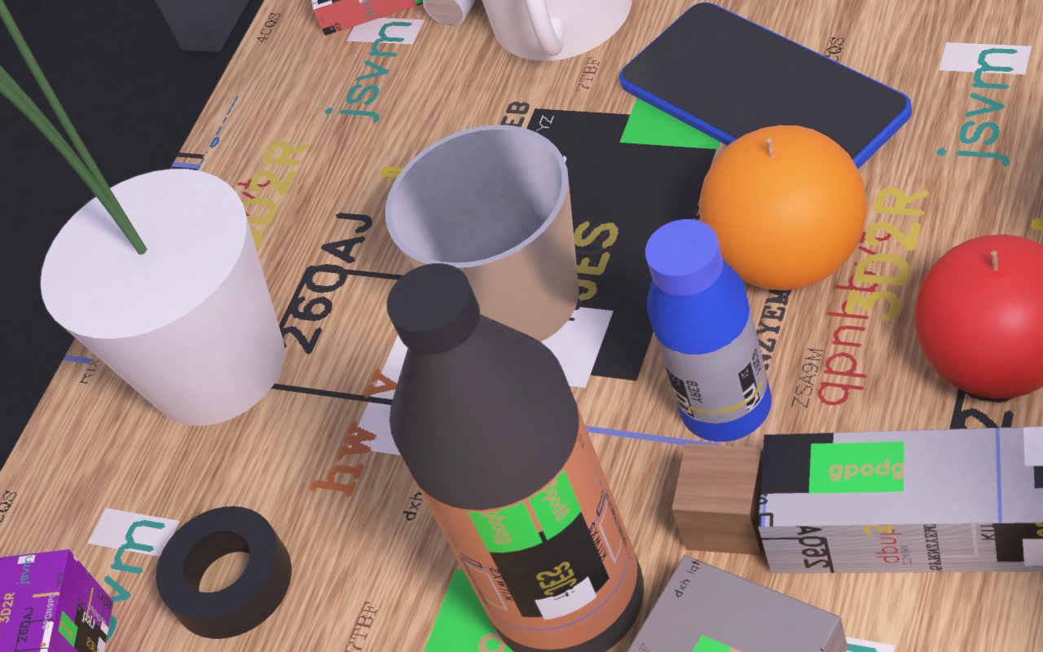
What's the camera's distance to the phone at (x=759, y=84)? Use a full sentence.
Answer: From the viewpoint of this photo, the phone at (x=759, y=84) is 918mm away.
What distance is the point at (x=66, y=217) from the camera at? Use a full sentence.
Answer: By my estimate, the point at (x=66, y=217) is 2306mm from the camera.
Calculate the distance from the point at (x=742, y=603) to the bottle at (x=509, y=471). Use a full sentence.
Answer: The real-world distance between the point at (x=742, y=603) and the bottle at (x=509, y=471) is approximately 133mm.
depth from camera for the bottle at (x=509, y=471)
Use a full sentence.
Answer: From the viewpoint of this photo, the bottle at (x=509, y=471) is 640mm away.
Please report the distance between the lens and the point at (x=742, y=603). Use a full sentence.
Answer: The depth of the point at (x=742, y=603) is 715mm.
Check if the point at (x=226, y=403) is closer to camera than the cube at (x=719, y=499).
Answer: no
